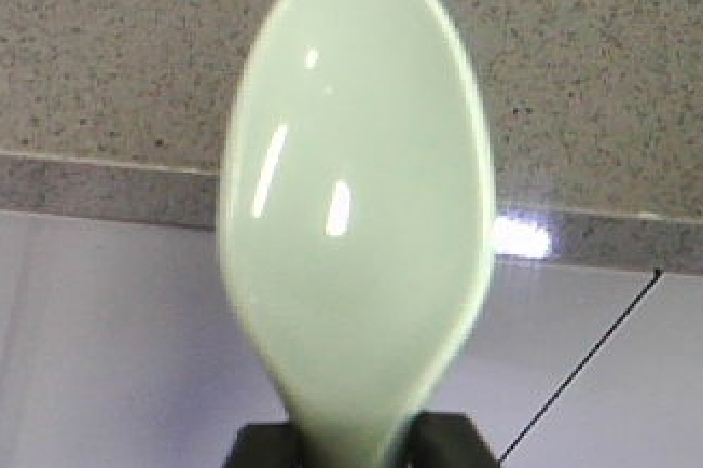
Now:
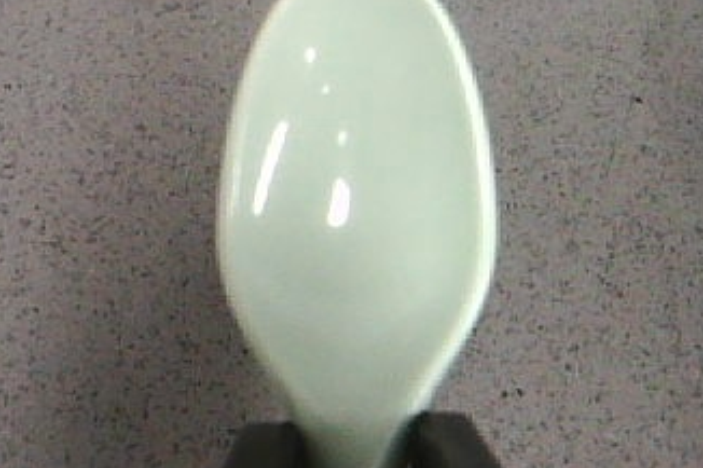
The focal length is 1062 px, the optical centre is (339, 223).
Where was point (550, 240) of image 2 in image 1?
[560, 0]
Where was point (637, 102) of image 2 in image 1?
out of view
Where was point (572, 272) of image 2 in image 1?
[578, 26]
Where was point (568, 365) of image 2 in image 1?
[570, 93]
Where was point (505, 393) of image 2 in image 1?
[516, 110]
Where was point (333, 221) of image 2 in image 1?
moved
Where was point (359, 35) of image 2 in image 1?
moved
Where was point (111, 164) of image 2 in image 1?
out of view
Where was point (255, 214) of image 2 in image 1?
moved
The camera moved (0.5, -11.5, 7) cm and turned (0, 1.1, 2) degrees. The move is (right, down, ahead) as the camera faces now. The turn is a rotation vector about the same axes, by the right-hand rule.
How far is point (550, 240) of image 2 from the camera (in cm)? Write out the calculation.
Match in image 1: (560, 0)
Lens distortion: small
Without the rotation = (560, 0) rotated by (0, -1.1, -2) degrees = (531, -6)
Parallax in y = -6 - 240 = -246 px
Pixels from centre = -6 - 223 = -229 px
Depth = (focal length × move down - pixels from centre × move ahead) / parallax = (1062 × (-11.5) - (-229) × 7) / (-246) = (-12213 - (-1603)) / (-246) = -10610 / (-246) = 43.1 cm
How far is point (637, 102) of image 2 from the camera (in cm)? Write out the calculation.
Match in image 1: out of view, so can't triangulate
Depth ≈ 47.4 cm
